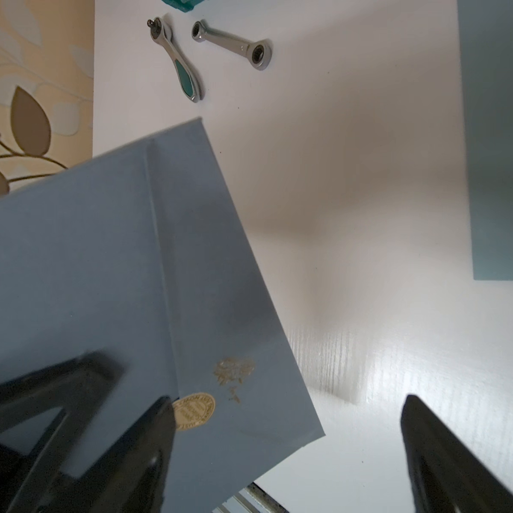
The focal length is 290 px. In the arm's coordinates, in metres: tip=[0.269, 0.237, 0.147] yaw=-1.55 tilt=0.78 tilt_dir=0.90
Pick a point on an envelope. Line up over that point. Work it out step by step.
Envelope: pixel (107, 260)
Where the gripper would land: (404, 329)
Gap right in the picture ≈ -0.049 m
Gap up in the picture ≈ 0.047 m
Picture right, in the arm's axes = (cos(yaw), sin(yaw)) = (cos(-1.55), sin(-1.55)) = (0.021, -1.000)
Picture up, in the arm's axes = (-sin(yaw), cos(yaw)) = (1.000, 0.021)
Move = gap right × picture right + gap up × picture up = -0.049 × (0.021, -1.000) + 0.047 × (1.000, 0.021) = (0.046, 0.050) m
Target = tip + move = (0.269, 0.237) + (0.046, 0.050) = (0.315, 0.287) m
Length of the move = √(0.046² + 0.050²) = 0.068 m
Lined up before the move (within 0.02 m)? 0.068 ≥ 0.02, so no
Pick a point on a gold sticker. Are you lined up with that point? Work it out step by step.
Gold sticker: pixel (196, 407)
Where the gripper would land: (404, 329)
Gap right in the picture ≈ -0.062 m
Gap up in the picture ≈ -0.021 m
Picture right, in the arm's axes = (cos(yaw), sin(yaw)) = (cos(-1.55), sin(-1.55)) = (0.021, -1.000)
Picture up, in the arm's axes = (-sin(yaw), cos(yaw)) = (1.000, 0.021)
Move = gap right × picture right + gap up × picture up = -0.062 × (0.021, -1.000) + (-0.021) × (1.000, 0.021) = (-0.022, 0.062) m
Target = tip + move = (0.269, 0.237) + (-0.022, 0.062) = (0.247, 0.299) m
Length of the move = √((-0.022)² + 0.062²) = 0.066 m
Lined up (within 0.02 m)? 0.066 ≥ 0.02, so no
